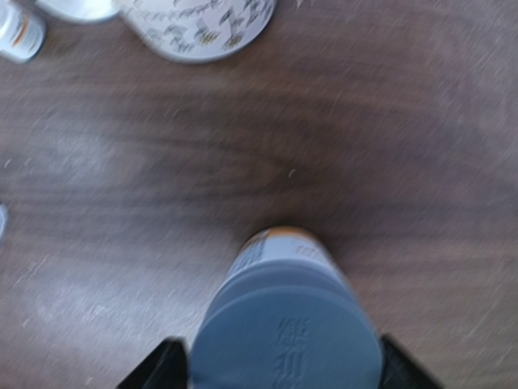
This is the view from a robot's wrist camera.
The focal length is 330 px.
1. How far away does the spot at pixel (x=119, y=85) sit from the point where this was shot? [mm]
182 millimetres.
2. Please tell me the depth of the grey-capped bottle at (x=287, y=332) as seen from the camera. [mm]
73 millimetres.
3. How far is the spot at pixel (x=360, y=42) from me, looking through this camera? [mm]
175 millimetres.
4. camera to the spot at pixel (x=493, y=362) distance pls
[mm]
180 millimetres.
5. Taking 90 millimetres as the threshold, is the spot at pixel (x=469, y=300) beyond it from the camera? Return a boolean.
True
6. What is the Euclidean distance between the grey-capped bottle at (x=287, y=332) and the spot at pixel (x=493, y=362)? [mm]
223 millimetres.
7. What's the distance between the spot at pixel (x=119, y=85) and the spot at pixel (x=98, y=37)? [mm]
42 millimetres.
